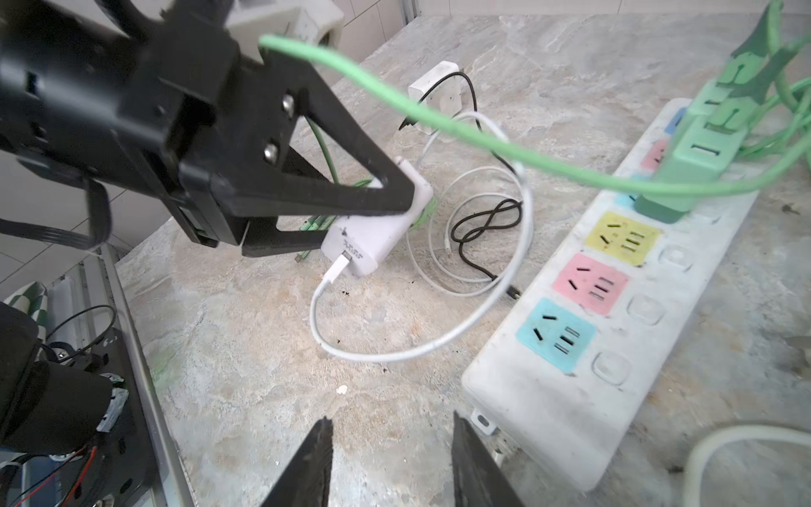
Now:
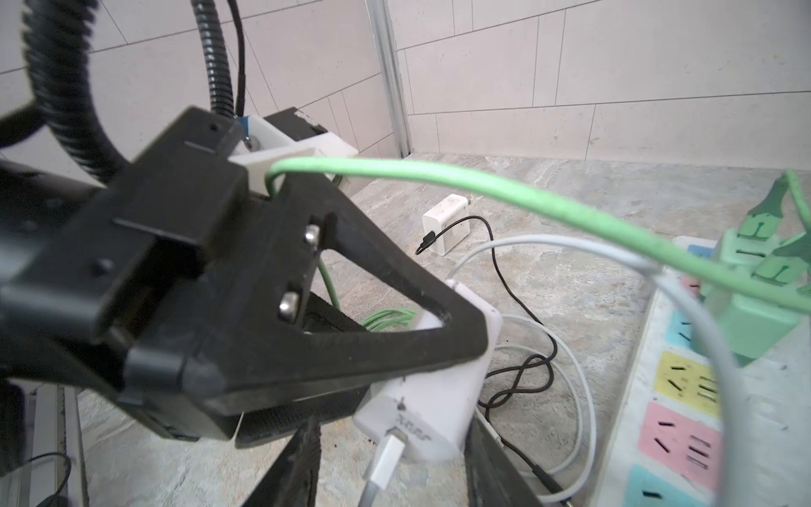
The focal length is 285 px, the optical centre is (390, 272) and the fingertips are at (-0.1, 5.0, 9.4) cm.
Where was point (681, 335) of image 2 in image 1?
[629, 197]
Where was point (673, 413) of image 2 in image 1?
[592, 261]
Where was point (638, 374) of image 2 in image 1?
[575, 232]
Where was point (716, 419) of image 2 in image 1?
[628, 264]
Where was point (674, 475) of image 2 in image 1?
[573, 304]
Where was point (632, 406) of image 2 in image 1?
[559, 257]
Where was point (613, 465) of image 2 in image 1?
[526, 298]
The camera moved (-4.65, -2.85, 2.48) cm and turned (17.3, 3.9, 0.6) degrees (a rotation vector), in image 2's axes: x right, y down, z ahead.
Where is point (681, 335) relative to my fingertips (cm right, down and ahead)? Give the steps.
Same point in image 1: (629, 197)
Lens distortion: small
Without the rotation = (629, 197) rotated by (-17.3, -3.9, -0.6) degrees = (591, 284)
Disparity in x = 591 − 681 = -90 px
Pixels from centre = 591 − 390 = 201 px
Depth = (focal length × move right − pixels from centre × move ahead) / disparity = (285 × (-4.65) − 201 × 2.48) / (-90) = (-1325.25 − 498.48) / (-90) = -1823.73 / (-90) = 20.3 cm
Right of the camera ≈ 20.8 cm
Down from the camera ≈ 4.1 cm
From the fingertips = (right, down, depth) − fingertips = (20.8, 4.1, 20.3) − (-0.1, 5.0, 9.4) = (20.9, -0.9, 10.9) cm
Between the fingers? no
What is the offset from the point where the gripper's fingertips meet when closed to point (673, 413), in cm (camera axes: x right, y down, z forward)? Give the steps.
Same point in image 1: (592, 261)
Lens distortion: small
Without the rotation = (592, 261) rotated by (-17.3, -3.9, -0.6) degrees = (570, 345)
Disparity in x = 570 − 673 = -103 px
Pixels from centre = 570 − 390 = 180 px
Depth = (focal length × move right − pixels from centre × move ahead) / disparity = (285 × (-4.65) − 180 × 2.48) / (-103) = (-1325.25 − 446.4) / (-103) = -1771.65 / (-103) = 17.2 cm
Right of the camera ≈ 17.2 cm
Down from the camera ≈ 8.0 cm
From the fingertips = (right, down, depth) − fingertips = (17.2, 8.0, 17.2) − (-0.1, 5.0, 9.4) = (17.3, 3.0, 7.8) cm
Between the fingers? no
